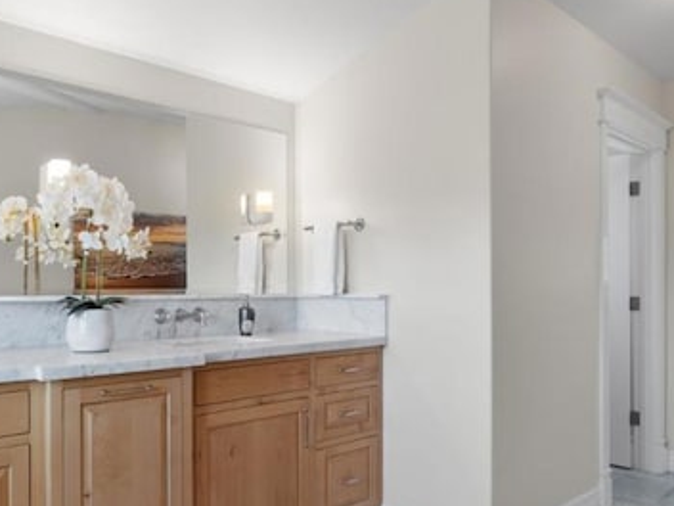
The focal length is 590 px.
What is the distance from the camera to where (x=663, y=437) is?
3.84 meters

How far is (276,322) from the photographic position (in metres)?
3.08

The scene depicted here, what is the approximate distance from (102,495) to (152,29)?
5.95ft

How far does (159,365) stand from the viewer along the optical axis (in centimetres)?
189

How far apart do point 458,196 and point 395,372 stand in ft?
2.80

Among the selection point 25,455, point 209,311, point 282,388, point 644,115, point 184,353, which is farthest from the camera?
point 644,115

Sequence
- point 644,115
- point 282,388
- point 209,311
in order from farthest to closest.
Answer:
point 644,115 → point 209,311 → point 282,388

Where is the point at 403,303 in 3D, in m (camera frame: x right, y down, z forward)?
(0.29, 0.23, 2.73)

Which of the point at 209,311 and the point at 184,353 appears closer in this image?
the point at 184,353

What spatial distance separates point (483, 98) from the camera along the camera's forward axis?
8.07ft

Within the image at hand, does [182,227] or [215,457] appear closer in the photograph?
[215,457]

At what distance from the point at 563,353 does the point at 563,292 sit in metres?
0.28

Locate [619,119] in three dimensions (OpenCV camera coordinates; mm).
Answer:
(1498, -714, 3376)

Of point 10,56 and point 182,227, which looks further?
point 182,227

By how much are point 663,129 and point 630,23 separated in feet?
3.10

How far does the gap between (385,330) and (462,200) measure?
2.31 ft

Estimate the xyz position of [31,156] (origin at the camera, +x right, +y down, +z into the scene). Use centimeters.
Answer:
(-120, -38, 222)

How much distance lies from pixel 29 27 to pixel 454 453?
94.9 inches

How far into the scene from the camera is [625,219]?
3904 mm

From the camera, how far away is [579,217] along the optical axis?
299cm

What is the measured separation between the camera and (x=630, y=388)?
3.88 m

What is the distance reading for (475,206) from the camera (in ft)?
8.11

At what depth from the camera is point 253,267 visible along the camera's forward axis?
3.04 meters
